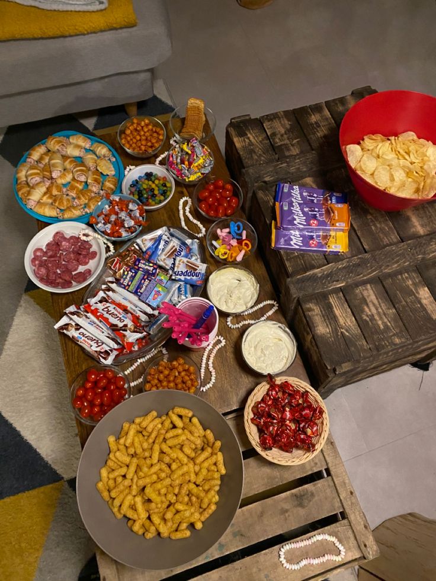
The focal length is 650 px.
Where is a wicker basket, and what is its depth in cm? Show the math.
Position in the image: (276, 452)
Edges: (262, 382), (306, 461)
Size in the image = sqrt((306 - 262)^2 + (461 - 382)^2) = 90 px
Real size: about 17.9 cm
Distance = focal length * real size / size in the image = 650 * 17.9 / 90 = 129.3 cm
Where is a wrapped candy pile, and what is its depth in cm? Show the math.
Position in the image: (286, 417)
Edges: (268, 376), (309, 451)
Size in the image = sqrt((309 - 268)^2 + (451 - 376)^2) = 85 px
Real size: about 17.1 cm
Distance = focal length * real size / size in the image = 650 * 17.1 / 85 = 130.8 cm
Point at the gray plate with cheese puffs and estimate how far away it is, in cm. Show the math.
Position in the image: (159, 480)
Edges: (128, 565), (191, 395)
Size in the image = sqrt((191 - 128)^2 + (565 - 395)^2) = 181 px
Real size: about 34.4 cm
Distance = focal length * real size / size in the image = 650 * 34.4 / 181 = 123.5 cm
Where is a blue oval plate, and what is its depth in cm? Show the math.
Position in the image: (86, 216)
Edges: (23, 208), (115, 151)
Size in the image = sqrt((115 - 23)^2 + (208 - 151)^2) = 108 px
Real size: about 26.7 cm
Distance = focal length * real size / size in the image = 650 * 26.7 / 108 = 160.7 cm
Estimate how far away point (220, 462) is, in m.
1.240
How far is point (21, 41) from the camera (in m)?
1.725
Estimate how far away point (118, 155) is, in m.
1.622
